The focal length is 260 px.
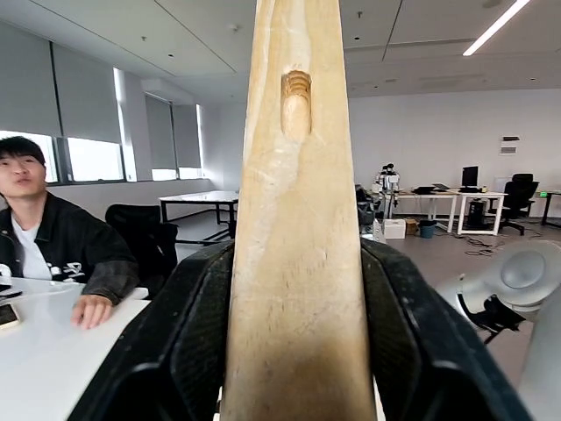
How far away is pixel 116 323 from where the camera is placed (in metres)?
0.65

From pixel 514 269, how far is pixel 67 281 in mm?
1142

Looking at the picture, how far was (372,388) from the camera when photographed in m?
0.07

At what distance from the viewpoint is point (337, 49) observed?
0.10 m

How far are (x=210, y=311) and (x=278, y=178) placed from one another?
0.141 ft

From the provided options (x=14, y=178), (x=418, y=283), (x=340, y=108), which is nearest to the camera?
(x=418, y=283)

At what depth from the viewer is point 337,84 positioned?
93 millimetres

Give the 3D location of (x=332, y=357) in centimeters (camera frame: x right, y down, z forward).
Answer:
(1.1, 3.2, 6.6)

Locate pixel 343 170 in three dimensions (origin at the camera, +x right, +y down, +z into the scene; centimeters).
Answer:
(1.7, -1.8, 8.3)

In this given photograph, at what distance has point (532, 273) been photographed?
28.0cm

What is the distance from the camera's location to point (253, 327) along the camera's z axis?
0.07 meters

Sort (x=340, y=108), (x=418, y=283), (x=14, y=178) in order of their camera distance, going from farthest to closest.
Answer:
(x=14, y=178)
(x=340, y=108)
(x=418, y=283)

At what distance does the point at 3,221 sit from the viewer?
2.822 ft

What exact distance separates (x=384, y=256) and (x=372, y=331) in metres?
0.02

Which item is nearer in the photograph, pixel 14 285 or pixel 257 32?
pixel 257 32

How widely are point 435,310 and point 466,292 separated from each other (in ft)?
1.13

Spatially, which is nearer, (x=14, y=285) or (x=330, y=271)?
(x=330, y=271)

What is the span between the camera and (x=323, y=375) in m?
0.07

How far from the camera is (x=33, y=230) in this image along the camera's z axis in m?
0.86

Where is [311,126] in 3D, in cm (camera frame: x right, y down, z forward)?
(0.8, -3.4, 8.9)

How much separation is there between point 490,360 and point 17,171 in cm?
115.3

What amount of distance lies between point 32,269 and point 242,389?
1.16 meters

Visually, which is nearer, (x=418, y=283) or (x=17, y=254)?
(x=418, y=283)
